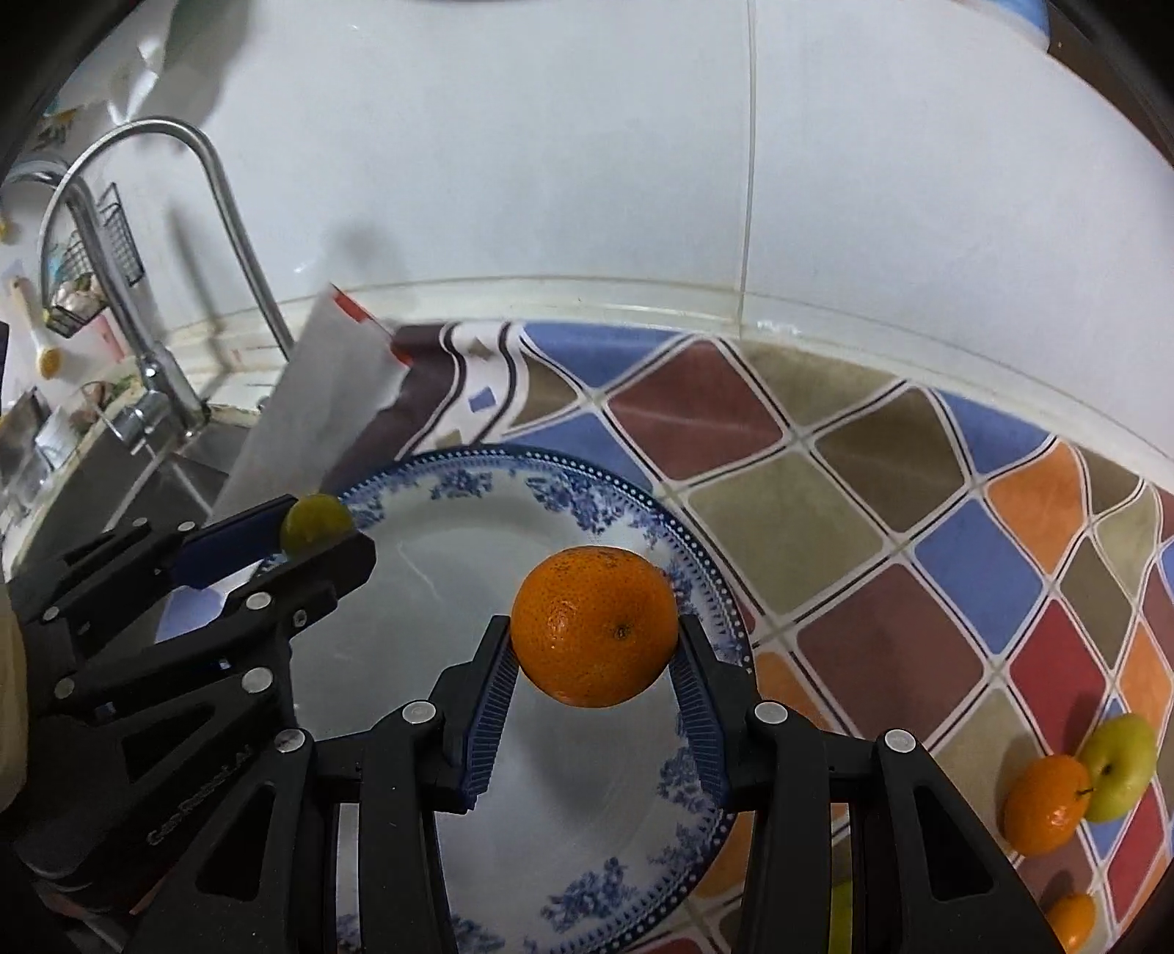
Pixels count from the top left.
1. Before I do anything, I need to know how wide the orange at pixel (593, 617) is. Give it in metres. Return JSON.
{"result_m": 0.039}
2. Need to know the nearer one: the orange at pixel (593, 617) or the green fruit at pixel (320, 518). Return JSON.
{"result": "orange"}
